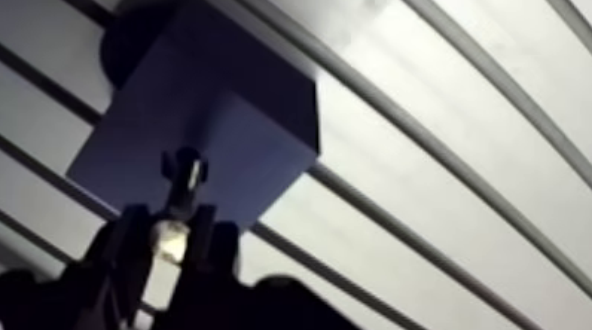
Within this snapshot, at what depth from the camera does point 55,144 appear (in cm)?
29.3

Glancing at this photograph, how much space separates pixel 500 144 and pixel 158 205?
0.179 m

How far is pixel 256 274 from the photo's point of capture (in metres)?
0.336

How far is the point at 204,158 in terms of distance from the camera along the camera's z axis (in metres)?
0.209

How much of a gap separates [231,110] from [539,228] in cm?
21.0

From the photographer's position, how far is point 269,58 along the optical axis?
25.5 cm

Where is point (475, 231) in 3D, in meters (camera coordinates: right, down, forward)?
(0.104, 0.038, 0.319)

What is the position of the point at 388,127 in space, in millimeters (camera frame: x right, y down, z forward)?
(47, -19, 286)

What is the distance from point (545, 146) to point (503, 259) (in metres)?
0.079

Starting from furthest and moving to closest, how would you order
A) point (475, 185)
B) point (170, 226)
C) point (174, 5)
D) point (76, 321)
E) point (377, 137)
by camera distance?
point (475, 185) → point (377, 137) → point (174, 5) → point (170, 226) → point (76, 321)

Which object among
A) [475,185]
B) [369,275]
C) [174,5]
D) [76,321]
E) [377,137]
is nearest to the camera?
[76,321]

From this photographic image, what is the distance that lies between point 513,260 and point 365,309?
0.099 meters

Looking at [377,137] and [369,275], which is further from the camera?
[369,275]

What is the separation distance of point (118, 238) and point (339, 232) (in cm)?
18.8

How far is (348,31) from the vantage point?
0.858 feet

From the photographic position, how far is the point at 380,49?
266 millimetres

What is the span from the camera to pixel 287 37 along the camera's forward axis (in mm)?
268

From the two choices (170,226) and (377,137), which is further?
(377,137)

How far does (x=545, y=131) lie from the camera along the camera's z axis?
0.294m

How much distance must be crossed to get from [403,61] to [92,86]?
15.6cm

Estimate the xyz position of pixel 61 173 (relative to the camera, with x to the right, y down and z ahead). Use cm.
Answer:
(-13.2, 0.4, 30.2)

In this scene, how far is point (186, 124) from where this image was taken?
0.684 feet

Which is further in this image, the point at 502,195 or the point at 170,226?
the point at 502,195
